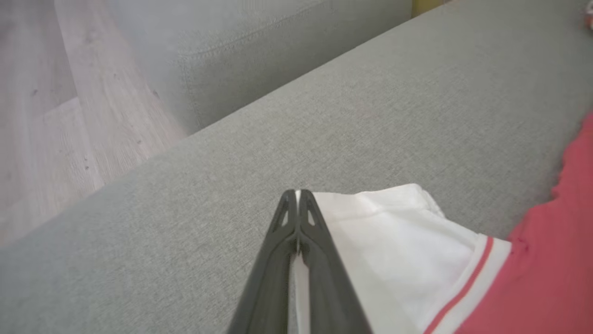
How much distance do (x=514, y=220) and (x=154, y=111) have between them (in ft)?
2.82

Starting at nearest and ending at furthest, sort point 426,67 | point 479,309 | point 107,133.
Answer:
point 479,309 → point 426,67 → point 107,133

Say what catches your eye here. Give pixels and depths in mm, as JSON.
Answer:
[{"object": "wooden floor", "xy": [70, 116], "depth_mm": 717}]

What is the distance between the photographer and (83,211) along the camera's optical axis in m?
0.19

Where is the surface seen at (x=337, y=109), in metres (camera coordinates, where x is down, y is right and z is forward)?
(-0.063, 0.038, 0.212)

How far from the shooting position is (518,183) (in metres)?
0.16

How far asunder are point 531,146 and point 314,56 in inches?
13.49

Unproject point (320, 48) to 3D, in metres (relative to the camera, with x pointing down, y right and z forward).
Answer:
(-0.232, 0.044, 0.406)

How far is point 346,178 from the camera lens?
0.17 m

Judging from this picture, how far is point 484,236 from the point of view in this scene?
133mm

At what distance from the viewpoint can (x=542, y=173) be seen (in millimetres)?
165

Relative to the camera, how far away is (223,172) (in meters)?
0.19

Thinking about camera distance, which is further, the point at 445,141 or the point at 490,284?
the point at 445,141

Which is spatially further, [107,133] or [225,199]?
[107,133]

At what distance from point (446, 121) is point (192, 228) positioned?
225 mm

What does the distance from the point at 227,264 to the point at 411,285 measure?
4.55 inches

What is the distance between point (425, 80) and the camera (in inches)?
8.67

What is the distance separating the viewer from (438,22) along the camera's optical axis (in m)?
0.28
